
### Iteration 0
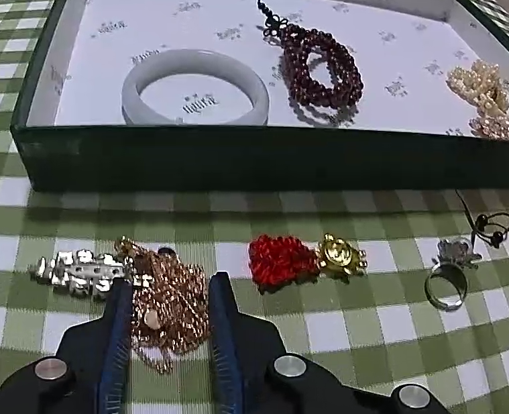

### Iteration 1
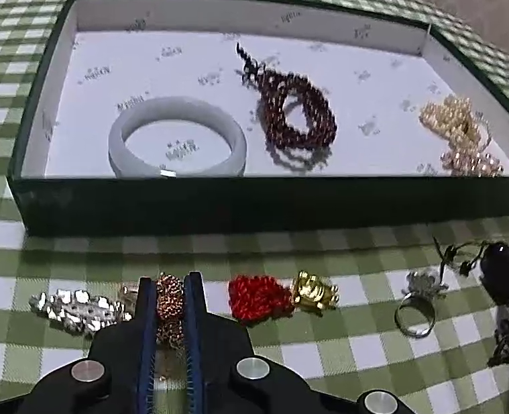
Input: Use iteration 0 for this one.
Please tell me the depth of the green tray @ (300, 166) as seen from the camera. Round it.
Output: 16cm.
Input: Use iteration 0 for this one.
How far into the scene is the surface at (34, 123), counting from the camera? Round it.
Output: Its depth is about 14cm.
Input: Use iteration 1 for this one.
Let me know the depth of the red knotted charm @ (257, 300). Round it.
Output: About 15cm.
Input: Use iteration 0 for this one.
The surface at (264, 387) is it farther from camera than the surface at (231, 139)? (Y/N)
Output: N
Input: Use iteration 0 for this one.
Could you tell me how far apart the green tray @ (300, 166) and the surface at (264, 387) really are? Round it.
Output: They're about 10cm apart.
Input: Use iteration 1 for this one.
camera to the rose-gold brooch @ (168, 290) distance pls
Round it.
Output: I'd estimate 13cm.
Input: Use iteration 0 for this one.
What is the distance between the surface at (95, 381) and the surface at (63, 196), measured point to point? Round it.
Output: Somewhere around 10cm.
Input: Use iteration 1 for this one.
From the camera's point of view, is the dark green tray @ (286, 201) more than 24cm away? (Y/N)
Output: N
